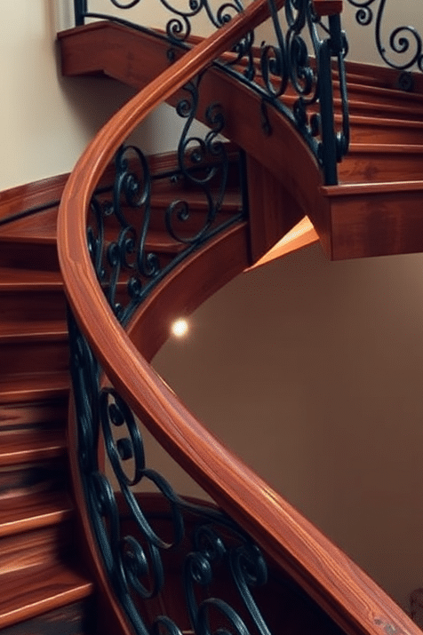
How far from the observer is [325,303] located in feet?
19.3

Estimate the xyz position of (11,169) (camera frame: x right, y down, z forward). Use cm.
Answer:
(-98, -73, 475)

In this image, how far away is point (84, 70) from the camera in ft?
15.9

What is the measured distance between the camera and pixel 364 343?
571cm

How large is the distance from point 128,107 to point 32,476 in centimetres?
120

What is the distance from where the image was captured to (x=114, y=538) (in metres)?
2.65

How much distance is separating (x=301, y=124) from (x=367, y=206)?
374 mm

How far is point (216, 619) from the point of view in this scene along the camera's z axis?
4983 mm

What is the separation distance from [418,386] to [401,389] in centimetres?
12

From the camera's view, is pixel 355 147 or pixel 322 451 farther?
pixel 322 451

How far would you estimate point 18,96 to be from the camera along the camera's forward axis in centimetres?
478

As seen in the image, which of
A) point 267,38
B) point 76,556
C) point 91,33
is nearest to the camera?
point 76,556

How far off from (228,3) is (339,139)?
2.45 m

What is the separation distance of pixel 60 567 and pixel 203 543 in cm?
67

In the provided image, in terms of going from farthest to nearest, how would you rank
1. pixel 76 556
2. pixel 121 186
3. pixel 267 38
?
pixel 267 38
pixel 121 186
pixel 76 556

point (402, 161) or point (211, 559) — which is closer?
point (211, 559)

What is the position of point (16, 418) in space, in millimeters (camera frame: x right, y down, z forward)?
(-638, 328, 3240)

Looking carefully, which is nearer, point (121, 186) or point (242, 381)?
point (121, 186)

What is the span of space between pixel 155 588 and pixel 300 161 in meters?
1.62

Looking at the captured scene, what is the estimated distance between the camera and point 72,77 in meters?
5.00

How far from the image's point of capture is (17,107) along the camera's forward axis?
477cm

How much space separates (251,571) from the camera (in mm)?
2031

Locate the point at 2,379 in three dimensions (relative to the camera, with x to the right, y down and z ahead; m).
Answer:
(-0.74, 0.22, 3.48)
